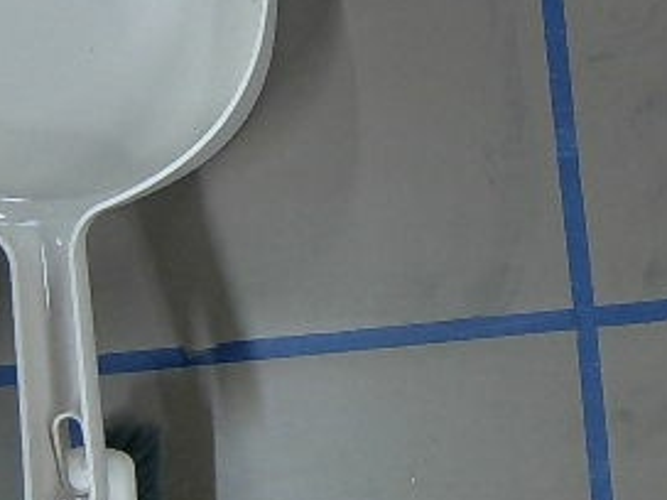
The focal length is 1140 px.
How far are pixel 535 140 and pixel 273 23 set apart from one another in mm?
130

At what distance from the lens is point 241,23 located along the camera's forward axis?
52.7 cm

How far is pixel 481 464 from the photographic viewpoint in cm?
53.1

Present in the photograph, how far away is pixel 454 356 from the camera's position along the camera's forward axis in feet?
1.747

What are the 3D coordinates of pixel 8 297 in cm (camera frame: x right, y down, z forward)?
(-15.4, 2.3, 57.1)

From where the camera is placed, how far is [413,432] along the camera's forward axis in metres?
0.537

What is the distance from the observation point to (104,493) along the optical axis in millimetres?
475

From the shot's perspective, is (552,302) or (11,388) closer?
(552,302)

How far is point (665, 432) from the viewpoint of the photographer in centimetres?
51.5

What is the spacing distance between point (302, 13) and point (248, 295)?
0.135 meters

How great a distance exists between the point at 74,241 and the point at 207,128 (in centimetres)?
7.4

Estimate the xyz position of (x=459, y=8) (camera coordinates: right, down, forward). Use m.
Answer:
(0.059, -0.113, 0.529)

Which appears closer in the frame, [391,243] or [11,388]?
[391,243]

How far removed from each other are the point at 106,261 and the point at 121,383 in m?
0.059

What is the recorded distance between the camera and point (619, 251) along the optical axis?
1.697 feet

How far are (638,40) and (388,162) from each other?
130mm

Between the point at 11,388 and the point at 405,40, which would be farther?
the point at 11,388

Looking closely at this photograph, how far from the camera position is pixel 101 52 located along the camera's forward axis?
556 millimetres

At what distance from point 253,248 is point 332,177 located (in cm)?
5.0

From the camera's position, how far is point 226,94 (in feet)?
1.754

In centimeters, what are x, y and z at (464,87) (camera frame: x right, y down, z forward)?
(6.1, -7.6, 52.9)
